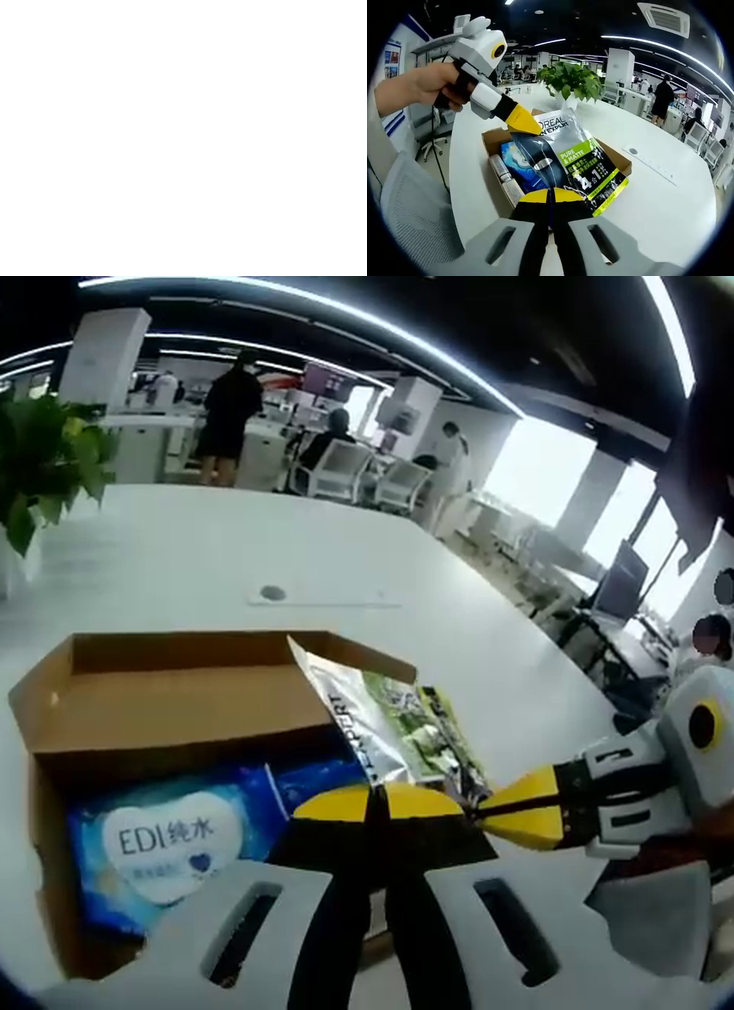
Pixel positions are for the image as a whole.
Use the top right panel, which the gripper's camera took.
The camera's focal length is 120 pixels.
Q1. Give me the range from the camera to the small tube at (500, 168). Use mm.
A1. 268mm

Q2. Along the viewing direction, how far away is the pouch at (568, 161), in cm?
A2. 14.4cm

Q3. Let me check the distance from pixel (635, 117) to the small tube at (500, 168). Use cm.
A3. 94.0cm

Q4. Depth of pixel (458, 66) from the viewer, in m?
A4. 0.097m

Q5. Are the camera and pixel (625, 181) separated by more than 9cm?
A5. yes

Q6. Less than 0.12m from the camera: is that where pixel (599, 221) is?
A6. yes

